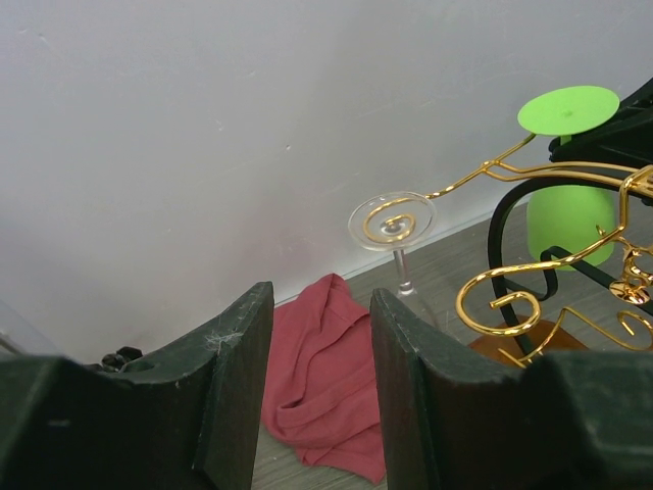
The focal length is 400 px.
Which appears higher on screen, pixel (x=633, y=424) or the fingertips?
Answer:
The fingertips.
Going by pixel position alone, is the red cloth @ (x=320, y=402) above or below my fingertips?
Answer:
Below.
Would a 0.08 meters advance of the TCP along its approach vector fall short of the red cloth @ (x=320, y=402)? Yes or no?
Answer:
No.
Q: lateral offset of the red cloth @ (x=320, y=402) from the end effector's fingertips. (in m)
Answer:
left by 0.005
